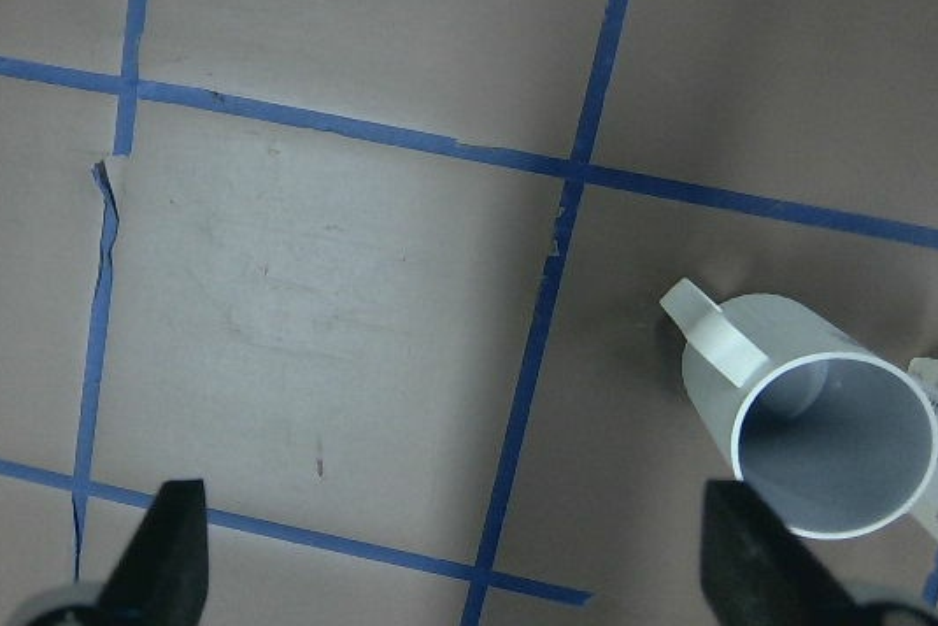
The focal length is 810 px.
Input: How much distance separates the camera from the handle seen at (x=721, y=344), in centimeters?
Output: 34.7 cm
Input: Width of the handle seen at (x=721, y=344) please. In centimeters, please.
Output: 1.8 cm
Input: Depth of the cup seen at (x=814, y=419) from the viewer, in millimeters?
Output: 416 mm
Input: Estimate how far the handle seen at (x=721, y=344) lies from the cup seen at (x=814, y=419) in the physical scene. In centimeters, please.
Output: 11.5 cm
